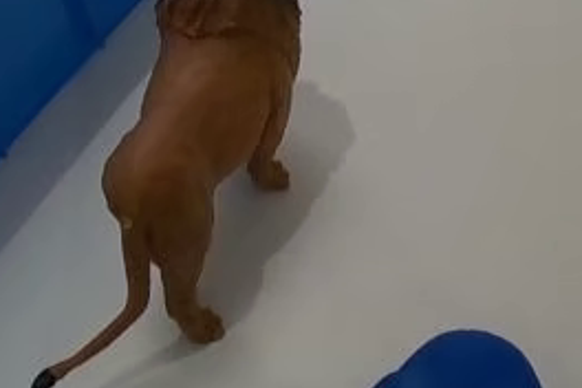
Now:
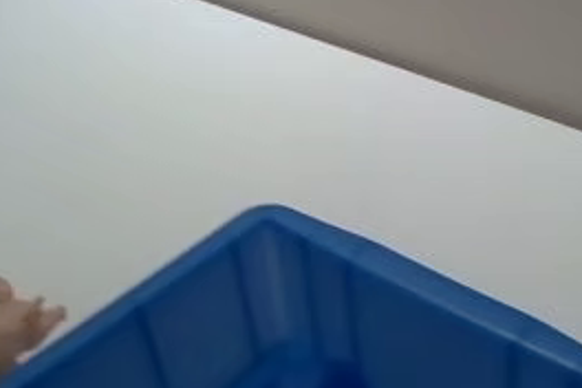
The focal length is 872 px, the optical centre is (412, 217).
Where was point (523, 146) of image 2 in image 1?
out of view
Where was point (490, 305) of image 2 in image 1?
out of view
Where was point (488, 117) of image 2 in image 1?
out of view
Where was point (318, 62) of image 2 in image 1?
out of view
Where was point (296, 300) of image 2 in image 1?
out of view
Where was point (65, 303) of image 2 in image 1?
out of view
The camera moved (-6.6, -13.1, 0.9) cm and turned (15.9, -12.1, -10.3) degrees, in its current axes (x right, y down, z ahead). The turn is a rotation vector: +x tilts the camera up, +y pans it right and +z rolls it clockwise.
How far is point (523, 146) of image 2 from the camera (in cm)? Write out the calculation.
In image 1: out of view, so can't triangulate
Estimated depth ~ 51.3 cm
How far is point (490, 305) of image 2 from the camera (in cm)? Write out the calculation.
In image 1: out of view, so can't triangulate
Estimated depth ~ 30.6 cm
